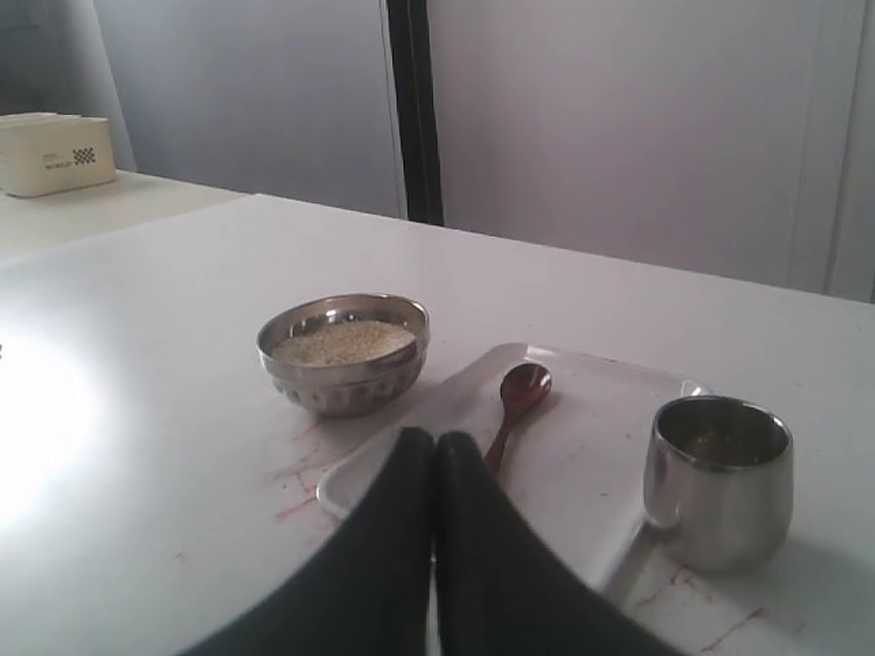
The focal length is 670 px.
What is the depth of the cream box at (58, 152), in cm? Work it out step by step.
True size ≈ 19.6 cm
Opposite edges: (58, 114), (58, 192)
Size in pixels = 192 - 114 = 78 px
Depth = focal length · true size / size in pixels = 670 · 19.6 / 78 = 168.4 cm
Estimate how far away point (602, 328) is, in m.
0.658
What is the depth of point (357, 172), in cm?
159.9
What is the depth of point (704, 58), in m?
1.046
